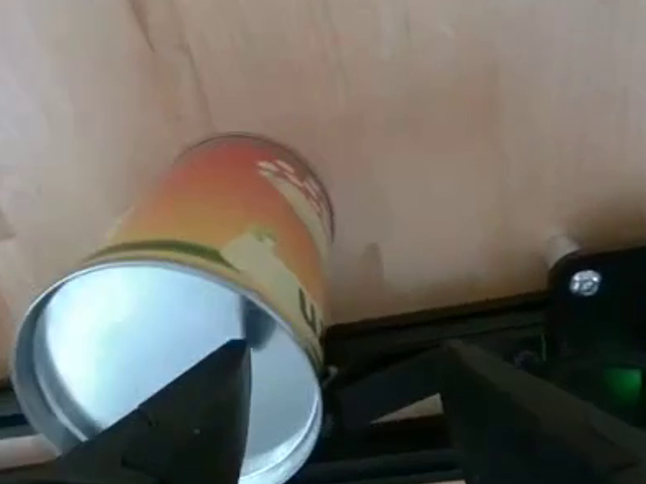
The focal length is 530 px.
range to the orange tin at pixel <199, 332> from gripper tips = 3.5 cm
